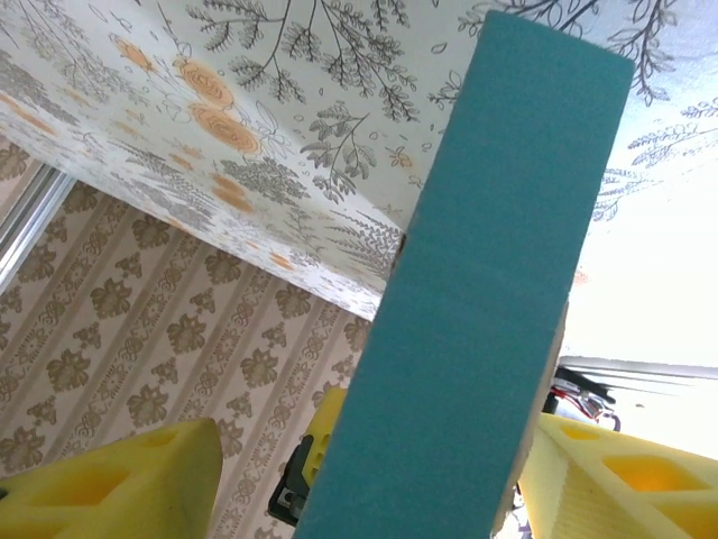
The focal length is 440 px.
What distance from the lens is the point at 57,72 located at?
270mm

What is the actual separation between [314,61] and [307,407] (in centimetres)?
72.0

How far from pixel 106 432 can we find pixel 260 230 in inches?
20.74

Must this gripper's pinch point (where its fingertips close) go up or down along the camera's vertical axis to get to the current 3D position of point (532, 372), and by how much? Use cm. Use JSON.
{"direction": "up", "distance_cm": 2.0}

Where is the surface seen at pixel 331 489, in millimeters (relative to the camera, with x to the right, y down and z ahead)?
(-5, 33, 65)

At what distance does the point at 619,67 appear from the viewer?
71 mm

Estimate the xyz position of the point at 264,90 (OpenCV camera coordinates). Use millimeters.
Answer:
(-41, -75, 182)

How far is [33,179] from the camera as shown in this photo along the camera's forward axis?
28.52 inches

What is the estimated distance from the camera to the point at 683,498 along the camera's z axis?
59 millimetres

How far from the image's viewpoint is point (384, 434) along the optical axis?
0.066 meters

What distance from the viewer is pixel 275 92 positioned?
0.180m

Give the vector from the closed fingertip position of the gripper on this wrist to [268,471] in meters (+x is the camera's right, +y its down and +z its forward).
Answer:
(-0.165, 0.316, 0.667)

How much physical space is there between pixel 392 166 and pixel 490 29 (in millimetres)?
125

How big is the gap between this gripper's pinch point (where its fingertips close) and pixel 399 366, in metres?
0.033

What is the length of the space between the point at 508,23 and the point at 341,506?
0.081 metres

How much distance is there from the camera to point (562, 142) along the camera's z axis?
7.1 cm

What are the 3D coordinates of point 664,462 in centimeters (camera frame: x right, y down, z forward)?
(4.8, 3.1, 6.9)

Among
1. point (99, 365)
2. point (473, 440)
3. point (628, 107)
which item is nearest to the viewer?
point (473, 440)

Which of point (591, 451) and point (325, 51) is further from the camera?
point (325, 51)

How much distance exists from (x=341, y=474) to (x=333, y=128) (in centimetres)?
15.2

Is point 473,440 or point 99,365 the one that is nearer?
point 473,440

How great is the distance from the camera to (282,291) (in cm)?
81.1

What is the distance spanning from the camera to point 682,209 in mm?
137

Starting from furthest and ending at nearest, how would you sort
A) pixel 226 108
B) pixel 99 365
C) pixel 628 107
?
pixel 99 365
pixel 226 108
pixel 628 107

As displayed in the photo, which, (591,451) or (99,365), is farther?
(99,365)

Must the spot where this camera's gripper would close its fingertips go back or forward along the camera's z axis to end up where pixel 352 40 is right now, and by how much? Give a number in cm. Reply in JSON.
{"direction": "forward", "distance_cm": 3.9}

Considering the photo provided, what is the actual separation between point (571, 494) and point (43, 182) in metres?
0.893
